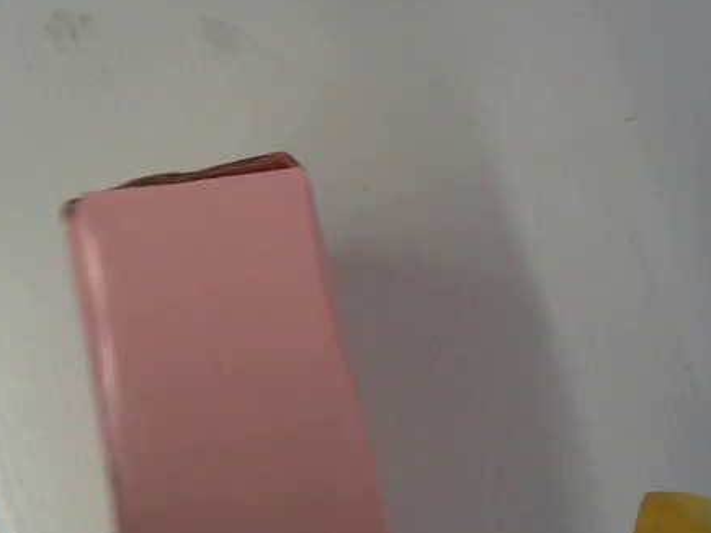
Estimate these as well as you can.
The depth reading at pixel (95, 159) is 202mm.
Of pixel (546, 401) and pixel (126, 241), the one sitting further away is pixel (546, 401).
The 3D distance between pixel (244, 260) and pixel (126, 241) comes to 18mm.
